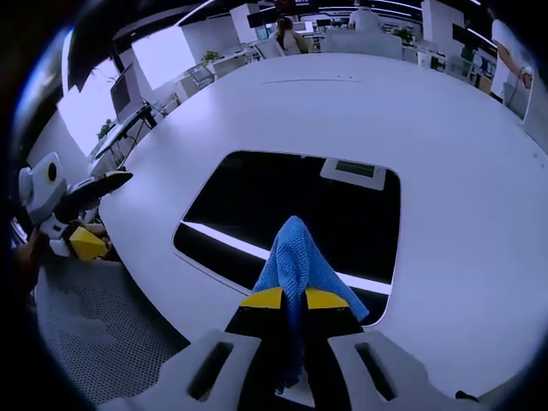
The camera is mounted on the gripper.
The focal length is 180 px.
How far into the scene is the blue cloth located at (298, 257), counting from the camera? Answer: Approximately 0.105 meters.
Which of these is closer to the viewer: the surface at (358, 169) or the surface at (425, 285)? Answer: The surface at (425, 285).
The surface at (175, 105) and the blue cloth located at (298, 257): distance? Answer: Approximately 4.805 meters.
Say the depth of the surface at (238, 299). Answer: Approximately 0.135 meters.
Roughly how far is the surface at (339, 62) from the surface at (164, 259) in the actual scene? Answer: Approximately 0.836 meters.
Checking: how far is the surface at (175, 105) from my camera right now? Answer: Approximately 3.222 meters.
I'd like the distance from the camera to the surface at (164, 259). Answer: Approximately 0.173 meters.
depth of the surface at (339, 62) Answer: Approximately 0.528 meters.
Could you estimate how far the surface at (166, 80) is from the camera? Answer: Approximately 2.776 meters.
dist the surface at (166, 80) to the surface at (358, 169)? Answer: Approximately 4.963 meters.
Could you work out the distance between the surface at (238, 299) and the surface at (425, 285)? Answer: Approximately 0.158 meters.
